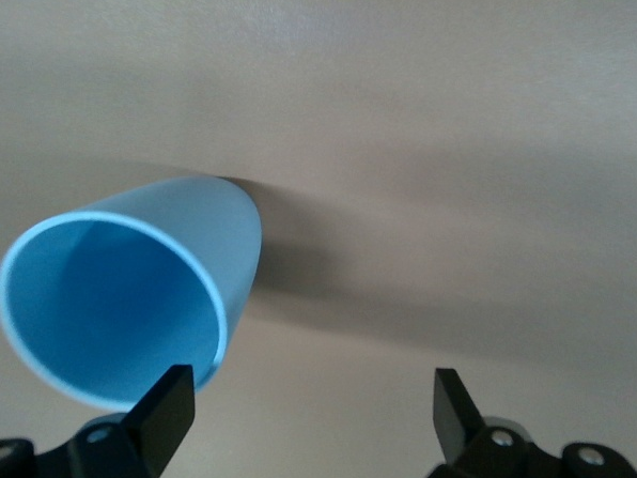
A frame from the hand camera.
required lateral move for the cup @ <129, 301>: Left
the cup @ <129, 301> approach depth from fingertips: 4 centimetres
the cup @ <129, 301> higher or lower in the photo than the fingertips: Higher
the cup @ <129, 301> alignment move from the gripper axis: Left by 9 centimetres and up by 2 centimetres
